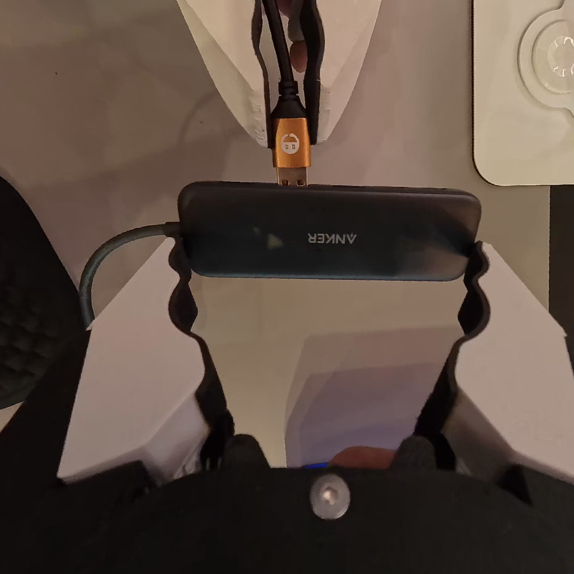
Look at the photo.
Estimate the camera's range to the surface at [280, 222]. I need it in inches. Approximately 5.2 inches.
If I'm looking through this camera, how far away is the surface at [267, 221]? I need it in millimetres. The camera is 132 millimetres from the surface at [267, 221].
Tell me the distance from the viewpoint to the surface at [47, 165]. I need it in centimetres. 28.5 centimetres or so.
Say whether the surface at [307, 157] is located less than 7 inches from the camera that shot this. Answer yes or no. yes
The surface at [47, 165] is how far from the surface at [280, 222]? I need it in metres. Around 0.251 metres, point to point.
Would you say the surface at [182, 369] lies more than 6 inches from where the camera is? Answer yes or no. no
